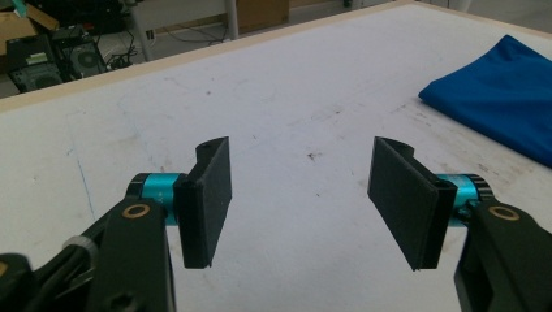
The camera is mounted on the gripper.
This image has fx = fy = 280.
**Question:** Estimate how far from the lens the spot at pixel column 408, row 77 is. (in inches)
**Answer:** ~14.1 inches.

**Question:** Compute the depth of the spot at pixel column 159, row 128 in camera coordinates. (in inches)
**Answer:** ~11.1 inches.

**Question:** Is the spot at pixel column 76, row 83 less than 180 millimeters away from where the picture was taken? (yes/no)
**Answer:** No.

